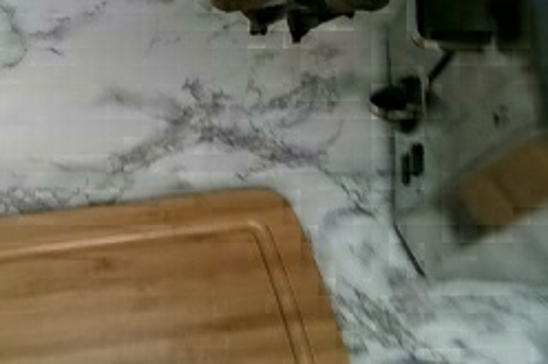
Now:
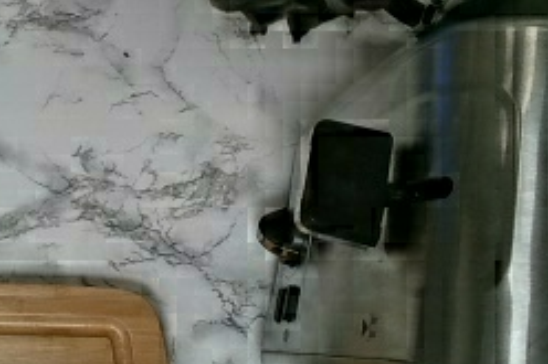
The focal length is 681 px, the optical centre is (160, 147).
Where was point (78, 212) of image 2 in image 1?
[198, 136]
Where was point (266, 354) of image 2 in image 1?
[401, 216]
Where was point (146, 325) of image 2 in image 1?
[283, 217]
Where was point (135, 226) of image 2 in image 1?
[252, 138]
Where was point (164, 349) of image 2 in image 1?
[303, 237]
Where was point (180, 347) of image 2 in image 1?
[315, 239]
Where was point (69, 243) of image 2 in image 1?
[196, 164]
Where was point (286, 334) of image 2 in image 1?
[417, 190]
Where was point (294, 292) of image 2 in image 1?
[418, 151]
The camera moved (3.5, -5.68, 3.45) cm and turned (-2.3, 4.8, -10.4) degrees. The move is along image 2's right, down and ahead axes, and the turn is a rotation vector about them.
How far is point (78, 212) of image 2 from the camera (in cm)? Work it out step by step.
Match in image 1: (198, 136)
Lens distortion: small
Corrected for the turn = (198, 136) rotated by (2.3, -4.8, 10.4) degrees = (145, 111)
Parallax in y = 111 - 212 = -101 px
Pixels from centre = 111 - 147 = -36 px
Depth = (focal length * move down - pixels from centre * move ahead) / parallax = (681 * (-5.68) - (-36) * 3.45) / (-101) = (-3868.08 - (-124.2)) / (-101) = -3743.88 / (-101) = 37.1 cm
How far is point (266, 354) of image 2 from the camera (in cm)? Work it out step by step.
Match in image 1: (401, 216)
Lens distortion: small
Corrected for the turn = (401, 216) rotated by (2.3, -4.8, 10.4) degrees = (325, 223)
Parallax in y = 223 - 354 = -131 px
Pixels from centre = 223 - 147 = 76 px
Depth = (focal length * move down - pixels from centre * move ahead) / parallax = (681 * (-5.68) - 76 * 3.45) / (-131) = (-3868.08 - 262.2) / (-131) = -4130.28 / (-131) = 31.5 cm
